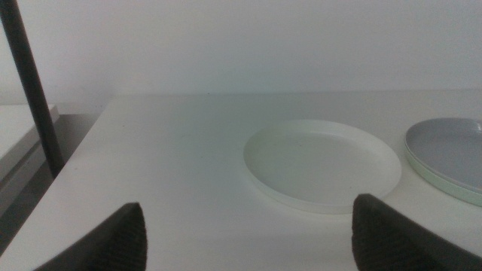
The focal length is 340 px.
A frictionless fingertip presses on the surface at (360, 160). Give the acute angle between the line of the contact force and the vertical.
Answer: 2 degrees
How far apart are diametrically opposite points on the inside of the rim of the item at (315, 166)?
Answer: 0.173 m
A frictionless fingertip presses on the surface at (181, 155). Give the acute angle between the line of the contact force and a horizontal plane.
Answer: 90 degrees
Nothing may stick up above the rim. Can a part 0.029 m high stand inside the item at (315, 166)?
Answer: no
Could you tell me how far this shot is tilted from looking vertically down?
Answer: 61 degrees
